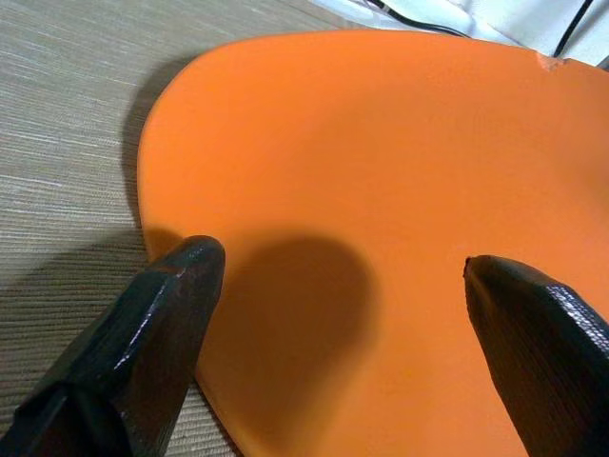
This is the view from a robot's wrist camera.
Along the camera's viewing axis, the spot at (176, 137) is 127 millimetres out.
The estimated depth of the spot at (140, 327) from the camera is 62 millimetres.
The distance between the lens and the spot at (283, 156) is 135 millimetres.
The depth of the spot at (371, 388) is 101 millimetres.
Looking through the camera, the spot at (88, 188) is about 110 millimetres away.
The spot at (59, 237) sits 100 millimetres from the camera.
